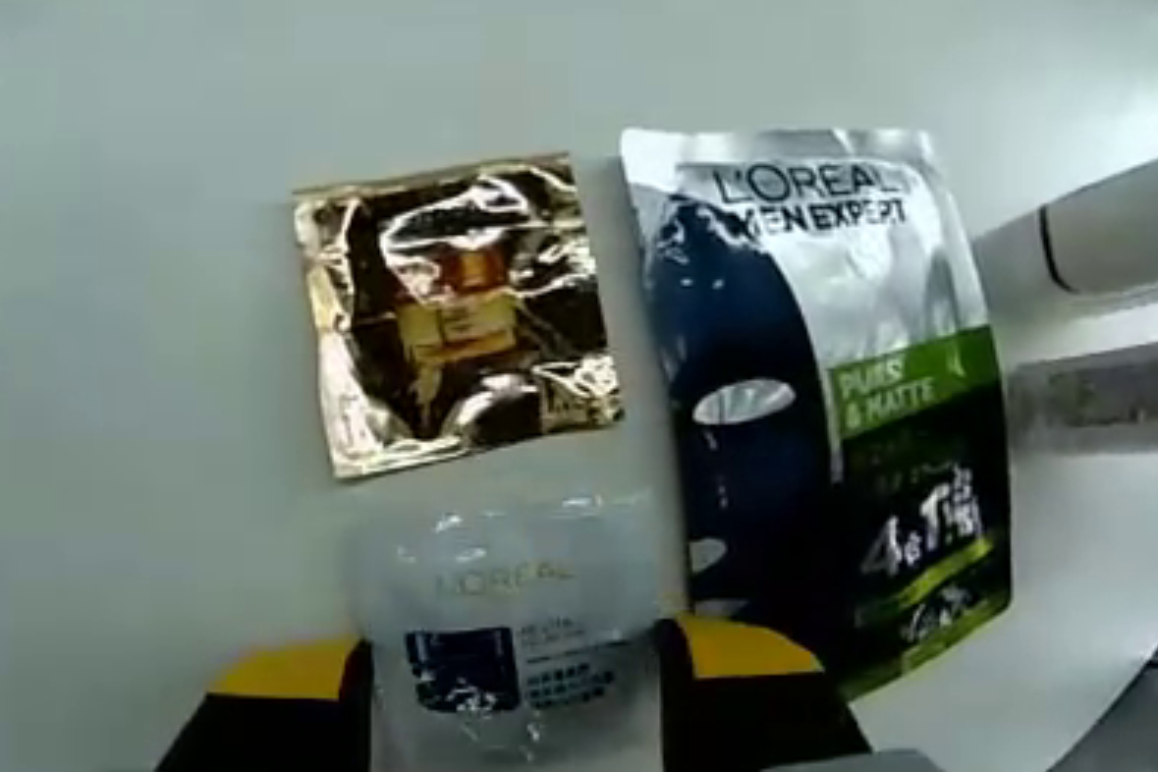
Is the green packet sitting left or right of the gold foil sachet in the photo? right
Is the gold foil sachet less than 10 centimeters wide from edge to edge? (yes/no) yes
